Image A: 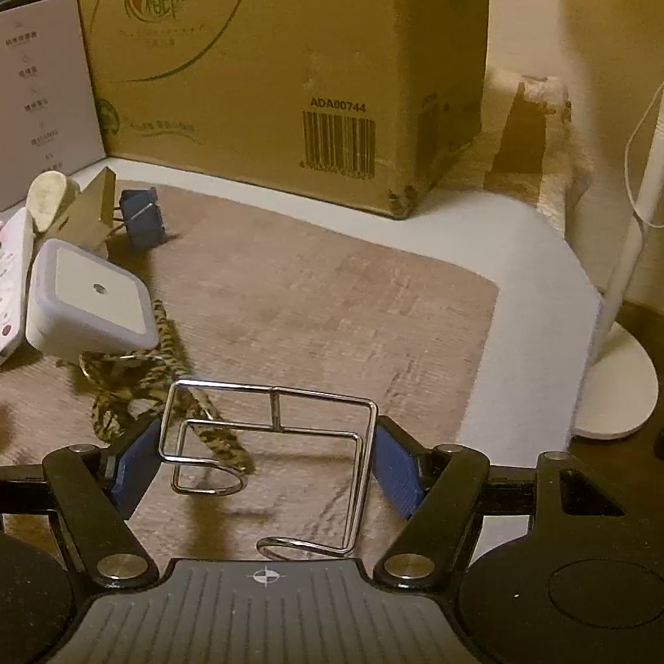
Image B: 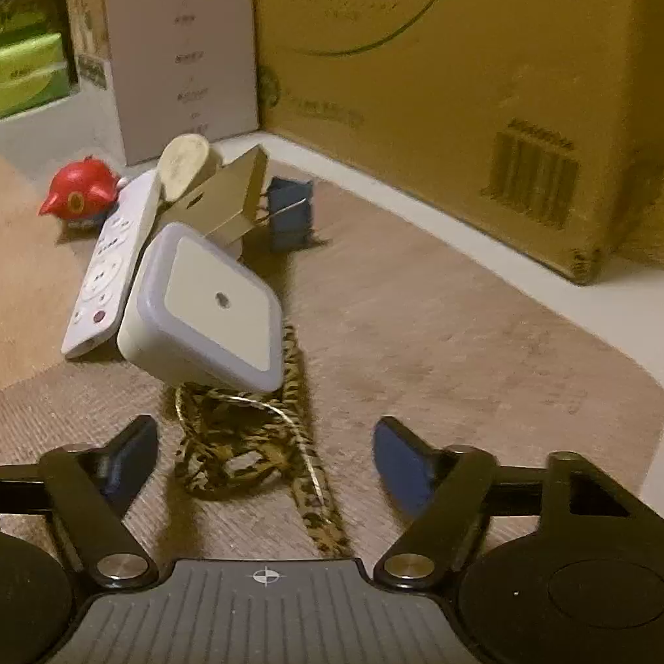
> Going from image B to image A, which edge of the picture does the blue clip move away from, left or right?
Right.
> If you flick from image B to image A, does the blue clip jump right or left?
Left.
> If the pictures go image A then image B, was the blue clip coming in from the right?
No.
